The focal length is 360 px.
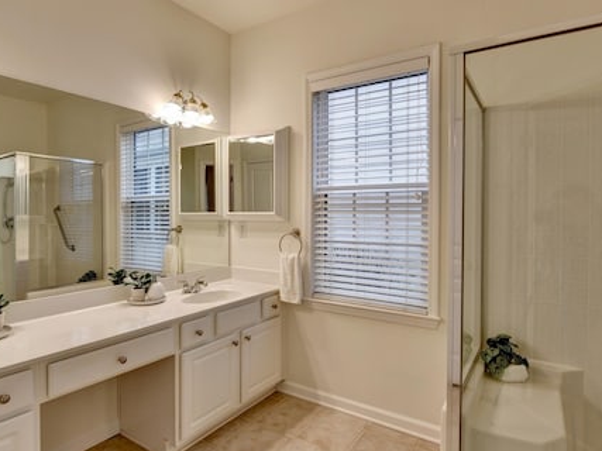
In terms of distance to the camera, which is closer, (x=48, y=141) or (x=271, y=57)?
(x=48, y=141)

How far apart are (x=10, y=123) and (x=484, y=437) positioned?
253 centimetres

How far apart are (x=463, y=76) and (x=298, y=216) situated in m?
1.48

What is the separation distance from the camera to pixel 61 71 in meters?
1.94

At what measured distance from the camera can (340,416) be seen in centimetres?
236

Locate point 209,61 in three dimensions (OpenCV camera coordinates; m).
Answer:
(-0.69, -1.26, 2.75)

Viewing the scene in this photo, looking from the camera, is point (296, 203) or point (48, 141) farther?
point (296, 203)

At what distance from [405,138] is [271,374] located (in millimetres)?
1845

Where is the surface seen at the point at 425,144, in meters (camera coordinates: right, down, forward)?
(0.74, -0.48, 2.07)

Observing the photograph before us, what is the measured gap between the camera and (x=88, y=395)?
6.89 ft

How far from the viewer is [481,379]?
161cm

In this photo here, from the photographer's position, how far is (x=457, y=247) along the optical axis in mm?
1369

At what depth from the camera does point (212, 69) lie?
2.78 meters

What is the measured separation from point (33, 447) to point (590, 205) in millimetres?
2576

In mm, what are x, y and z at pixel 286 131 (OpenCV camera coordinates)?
(-91, -676, 2566)

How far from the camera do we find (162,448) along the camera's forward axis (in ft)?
6.49

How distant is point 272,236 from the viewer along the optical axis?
8.89 feet

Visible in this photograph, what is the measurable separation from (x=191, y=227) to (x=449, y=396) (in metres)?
1.99

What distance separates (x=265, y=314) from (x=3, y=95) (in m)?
1.86

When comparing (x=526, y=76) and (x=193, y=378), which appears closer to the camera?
(x=526, y=76)

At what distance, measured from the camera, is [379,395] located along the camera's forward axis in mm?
2270

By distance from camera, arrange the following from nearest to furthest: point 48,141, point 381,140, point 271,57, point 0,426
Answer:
point 0,426, point 48,141, point 381,140, point 271,57

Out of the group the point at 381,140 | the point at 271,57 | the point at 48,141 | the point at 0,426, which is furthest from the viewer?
the point at 271,57
